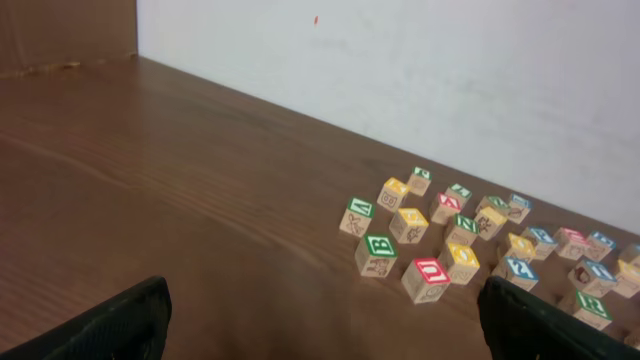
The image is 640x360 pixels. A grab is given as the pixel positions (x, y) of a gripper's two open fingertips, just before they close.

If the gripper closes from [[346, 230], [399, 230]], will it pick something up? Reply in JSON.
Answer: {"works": false, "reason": "misses"}

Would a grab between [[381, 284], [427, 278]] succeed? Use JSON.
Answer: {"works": false, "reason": "slips"}

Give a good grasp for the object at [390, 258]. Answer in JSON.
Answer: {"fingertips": [[355, 239], [388, 288]]}

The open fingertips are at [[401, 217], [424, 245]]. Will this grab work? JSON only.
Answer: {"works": true}

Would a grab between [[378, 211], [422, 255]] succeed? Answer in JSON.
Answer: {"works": true}

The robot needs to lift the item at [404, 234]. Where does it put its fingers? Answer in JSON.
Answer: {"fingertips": [[375, 226], [432, 233]]}

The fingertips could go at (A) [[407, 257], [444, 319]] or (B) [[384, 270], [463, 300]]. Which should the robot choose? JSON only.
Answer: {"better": "A", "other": "blocked"}

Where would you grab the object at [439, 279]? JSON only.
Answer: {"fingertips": [[408, 261], [439, 314]]}

